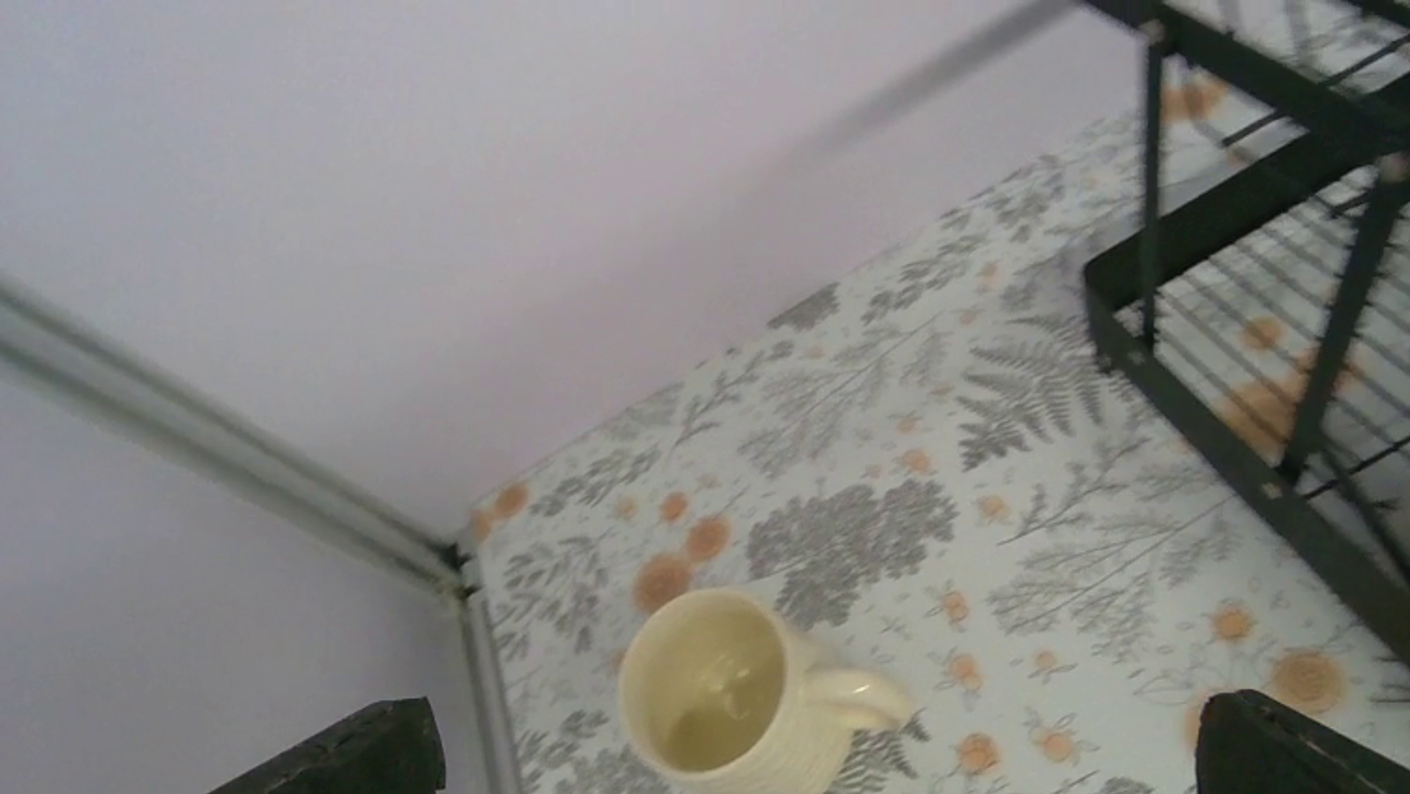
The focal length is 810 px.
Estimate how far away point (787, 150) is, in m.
0.507
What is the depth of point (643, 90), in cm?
44.4
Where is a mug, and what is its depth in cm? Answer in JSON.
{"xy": [742, 710], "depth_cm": 44.9}
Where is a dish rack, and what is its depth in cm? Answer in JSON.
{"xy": [1347, 291], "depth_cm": 24.9}
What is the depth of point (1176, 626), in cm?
39.7
